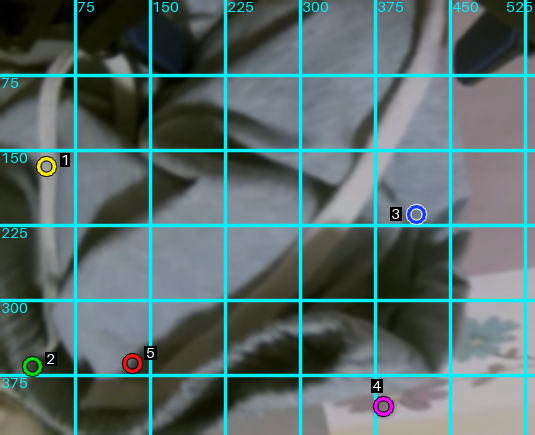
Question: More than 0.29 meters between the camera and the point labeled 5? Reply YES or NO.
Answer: NO.

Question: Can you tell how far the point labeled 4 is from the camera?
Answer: That's 0.365 meters.

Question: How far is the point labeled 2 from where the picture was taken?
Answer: I'd estimate 0.149 meters.

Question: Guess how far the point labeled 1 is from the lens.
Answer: Somewhere near 0.140 meters.

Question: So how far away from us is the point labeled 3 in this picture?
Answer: It's roughly 0.170 meters from the lens.

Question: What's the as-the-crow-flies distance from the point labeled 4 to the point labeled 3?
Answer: The distance is about 0.275 meters.

